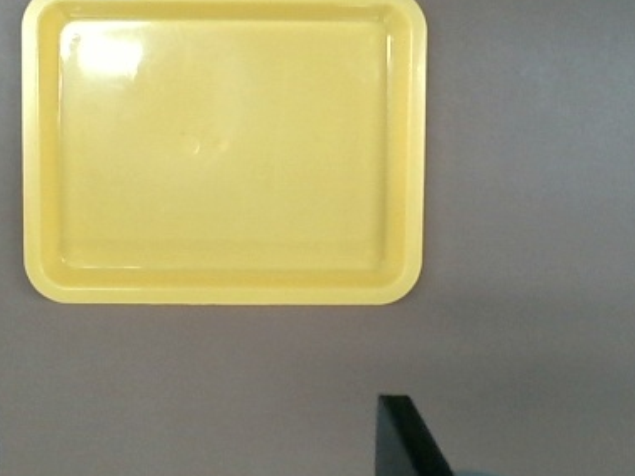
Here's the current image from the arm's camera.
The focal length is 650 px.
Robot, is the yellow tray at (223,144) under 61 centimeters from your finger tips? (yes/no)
yes
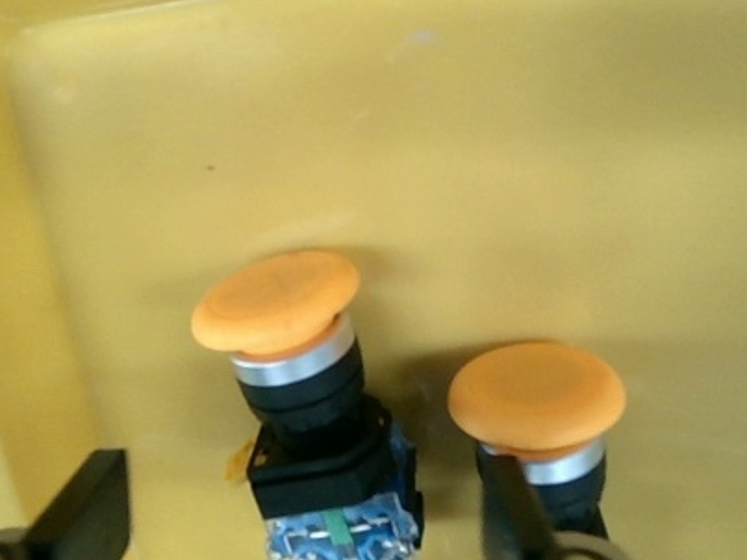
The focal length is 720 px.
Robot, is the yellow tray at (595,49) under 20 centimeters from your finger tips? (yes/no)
yes
